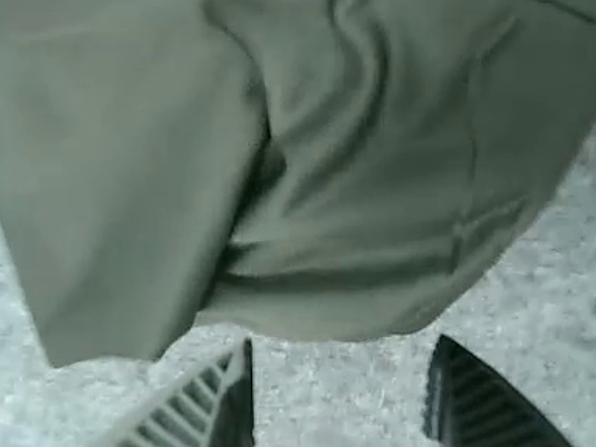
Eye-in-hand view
the point at (212, 107) camera range (cm):
17.6
line length the point at (64, 320) to the point at (79, 272) (cm):
1.4
3D distance between the point at (119, 217) and the point at (226, 129) (cm):
4.0
measured depth of the point at (415, 8) (cm):
16.1
the point at (119, 217) range from camera (cm):
18.8
real distance the point at (415, 8) to the point at (212, 107) (cm):
5.5
